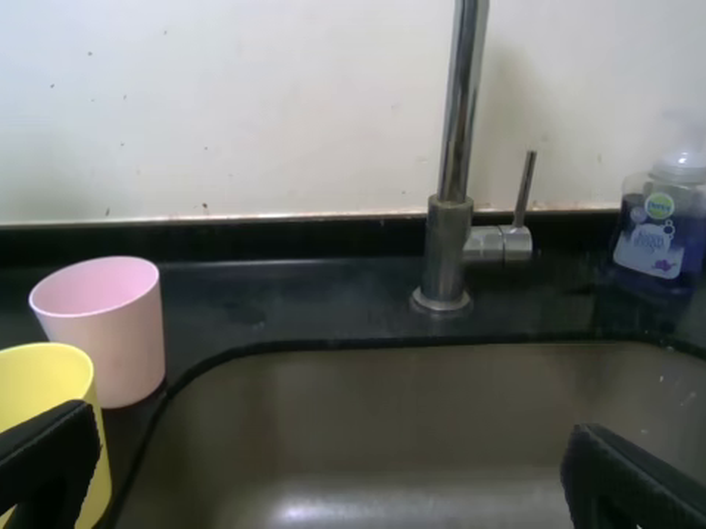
Query: Which direction should a lid resting on the pink cup at (105, 324) be shifted in the image to cover the soap bottle at (664, 221) instead, right or left?
Result: Right.
Query: Suppose the picture is reflected across a vertical line. Would the soap bottle at (664, 221) then sit to the right or left of the pink cup at (105, 324)?
Result: Left.
Query: Which is safer from a crop that removes the top part of the photo, the soap bottle at (664, 221) or the pink cup at (105, 324)?
Result: The pink cup.
